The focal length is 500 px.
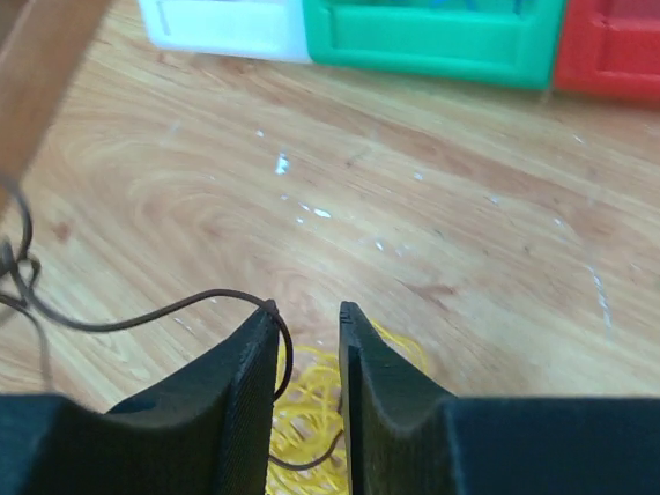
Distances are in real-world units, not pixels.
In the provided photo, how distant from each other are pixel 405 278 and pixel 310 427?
0.09 meters

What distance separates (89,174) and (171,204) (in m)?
0.08

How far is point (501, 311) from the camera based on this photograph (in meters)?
0.22

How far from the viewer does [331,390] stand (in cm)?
23.8

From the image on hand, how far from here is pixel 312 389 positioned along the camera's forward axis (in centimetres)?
24.3

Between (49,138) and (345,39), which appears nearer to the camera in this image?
(345,39)

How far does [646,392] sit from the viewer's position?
191 millimetres

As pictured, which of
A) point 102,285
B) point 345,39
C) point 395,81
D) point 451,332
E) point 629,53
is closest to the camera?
point 629,53

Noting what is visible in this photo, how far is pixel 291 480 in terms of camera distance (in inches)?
9.21

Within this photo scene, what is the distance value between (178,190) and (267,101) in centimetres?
7.9

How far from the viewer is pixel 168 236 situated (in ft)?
1.01

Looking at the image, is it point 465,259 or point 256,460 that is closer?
point 256,460

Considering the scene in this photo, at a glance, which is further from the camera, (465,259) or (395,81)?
(395,81)

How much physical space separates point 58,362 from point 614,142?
33.6 cm

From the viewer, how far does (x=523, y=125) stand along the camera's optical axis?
0.24 metres

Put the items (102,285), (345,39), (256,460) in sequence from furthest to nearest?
(102,285) > (345,39) > (256,460)

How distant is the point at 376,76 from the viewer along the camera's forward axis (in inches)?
10.97

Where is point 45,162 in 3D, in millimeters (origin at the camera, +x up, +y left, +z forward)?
(64, 215, 374)

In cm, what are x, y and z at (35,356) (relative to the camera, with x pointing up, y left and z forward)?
(-7.2, 19.3, 32.3)

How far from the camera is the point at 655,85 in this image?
0.19m

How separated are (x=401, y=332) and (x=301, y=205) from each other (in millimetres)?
90

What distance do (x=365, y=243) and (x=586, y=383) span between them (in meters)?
0.12

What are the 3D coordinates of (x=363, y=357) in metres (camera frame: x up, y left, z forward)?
(-0.022, -0.007, 0.098)
